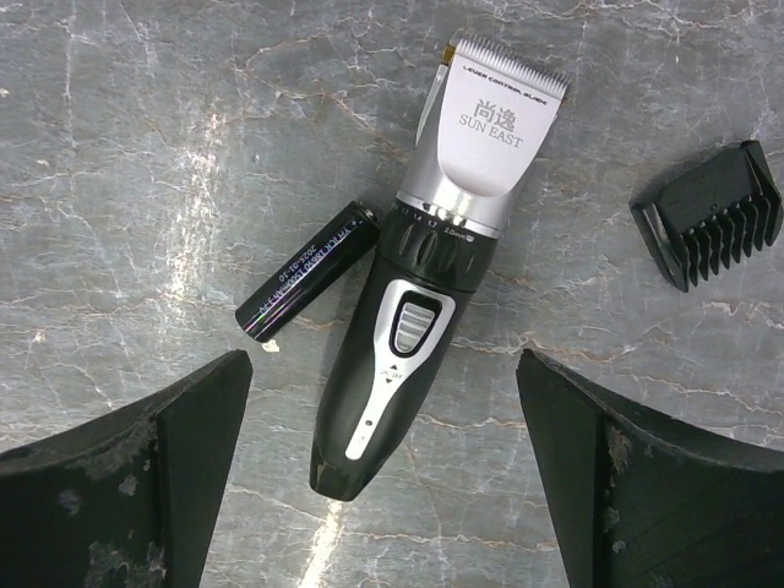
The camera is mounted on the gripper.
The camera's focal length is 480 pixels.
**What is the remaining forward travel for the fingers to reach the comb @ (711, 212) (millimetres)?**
63mm.

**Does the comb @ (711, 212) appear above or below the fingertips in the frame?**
Above.

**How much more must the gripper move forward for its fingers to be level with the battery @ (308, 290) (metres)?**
0.039m.

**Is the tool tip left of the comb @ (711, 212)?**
Yes.

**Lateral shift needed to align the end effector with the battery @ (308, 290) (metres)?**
0.029m left.

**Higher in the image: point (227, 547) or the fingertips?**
The fingertips.

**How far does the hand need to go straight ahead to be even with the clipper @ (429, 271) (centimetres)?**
2.7cm.

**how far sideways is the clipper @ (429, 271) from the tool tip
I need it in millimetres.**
15mm right.

